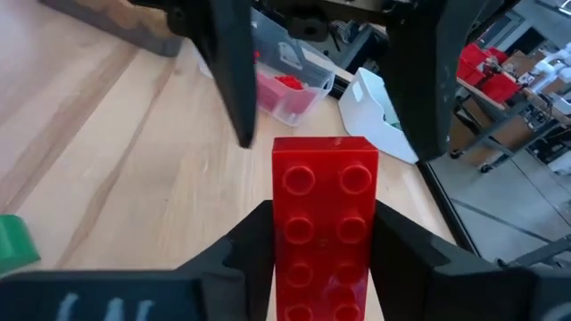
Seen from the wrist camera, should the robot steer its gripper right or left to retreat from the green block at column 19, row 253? right
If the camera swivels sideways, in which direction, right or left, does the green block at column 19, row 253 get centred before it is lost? left
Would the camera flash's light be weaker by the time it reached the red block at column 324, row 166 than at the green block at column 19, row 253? no
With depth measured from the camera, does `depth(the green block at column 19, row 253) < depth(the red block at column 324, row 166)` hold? no
